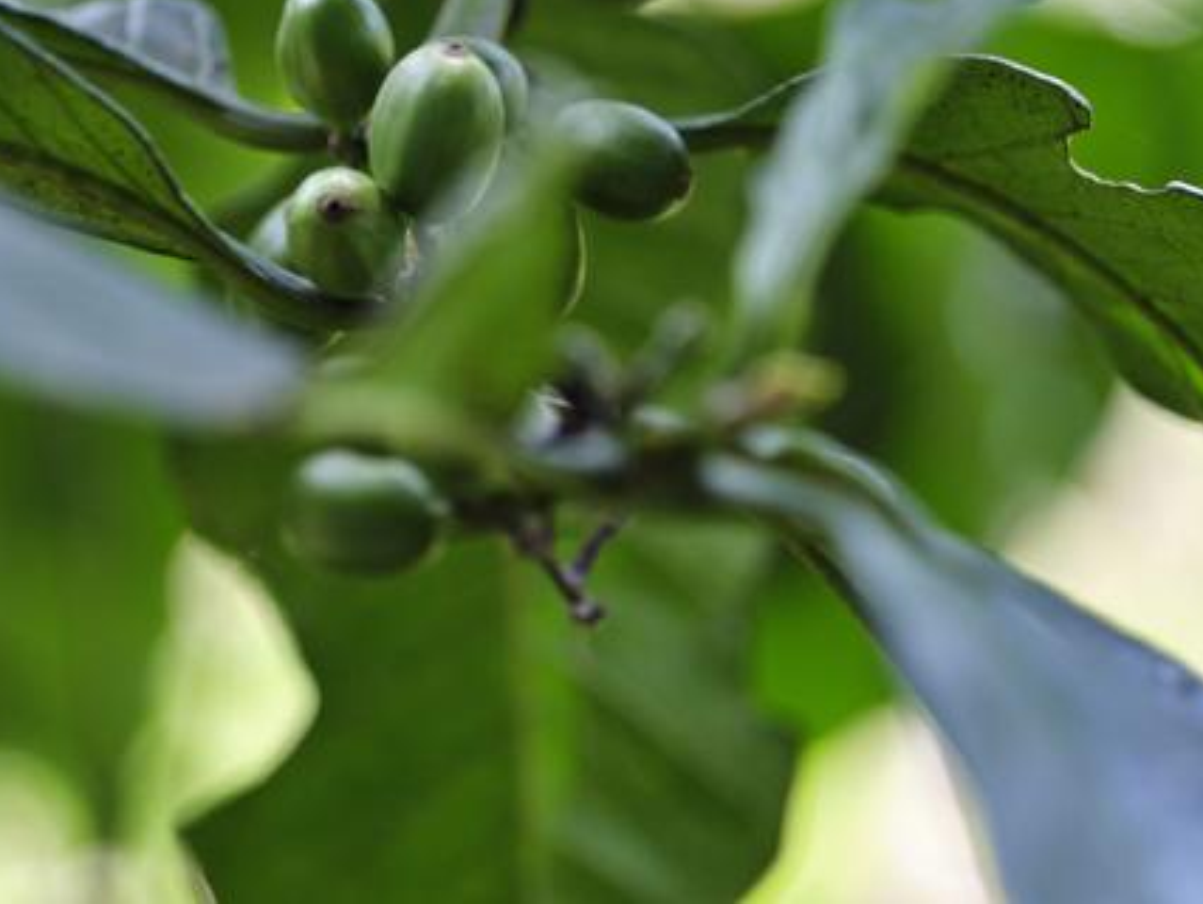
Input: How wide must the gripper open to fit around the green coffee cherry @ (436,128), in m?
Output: I'd say 0.010 m.
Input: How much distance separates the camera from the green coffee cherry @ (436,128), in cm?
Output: The camera is 29.8 cm from the green coffee cherry @ (436,128).
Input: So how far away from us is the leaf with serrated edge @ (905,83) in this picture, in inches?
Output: It's 10.8 in away.
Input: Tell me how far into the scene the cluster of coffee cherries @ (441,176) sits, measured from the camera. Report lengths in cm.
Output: Depth: 29.9 cm.
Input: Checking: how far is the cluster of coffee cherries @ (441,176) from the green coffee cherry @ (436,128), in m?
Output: Straight line: 0.004 m.
